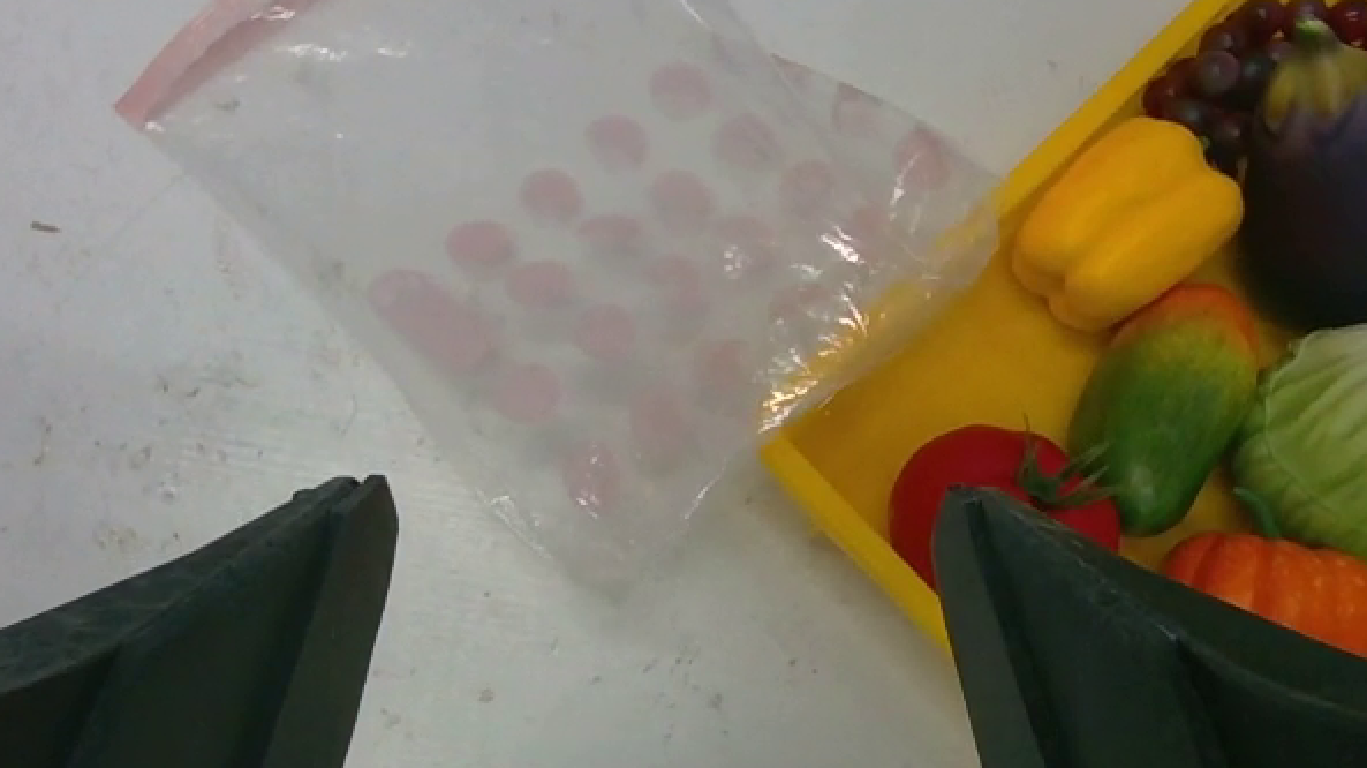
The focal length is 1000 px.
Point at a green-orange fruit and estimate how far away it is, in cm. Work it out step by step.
Position in the image: (1172, 384)
Opposite edges: (1097, 362), (1228, 444)
Size in the image = sqrt((1228 - 1097)**2 + (444 - 362)**2) = 155 px
True size ~ 5.8 cm
Depth = focal length * true size / size in the image = 1000 * 5.8 / 155 = 37.4 cm
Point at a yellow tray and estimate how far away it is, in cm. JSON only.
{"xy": [994, 365], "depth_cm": 44.3}
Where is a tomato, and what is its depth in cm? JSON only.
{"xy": [990, 457], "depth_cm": 36.9}
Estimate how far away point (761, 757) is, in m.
0.39
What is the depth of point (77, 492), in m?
0.40
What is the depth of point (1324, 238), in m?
0.40
